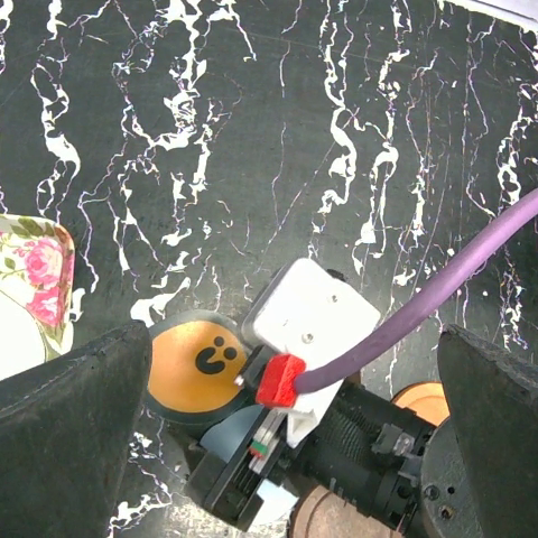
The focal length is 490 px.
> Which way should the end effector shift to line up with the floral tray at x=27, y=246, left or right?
left
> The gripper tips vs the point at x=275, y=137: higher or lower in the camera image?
lower
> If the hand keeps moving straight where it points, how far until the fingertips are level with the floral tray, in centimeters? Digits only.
14.5
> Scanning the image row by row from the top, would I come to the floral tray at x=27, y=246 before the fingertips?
yes
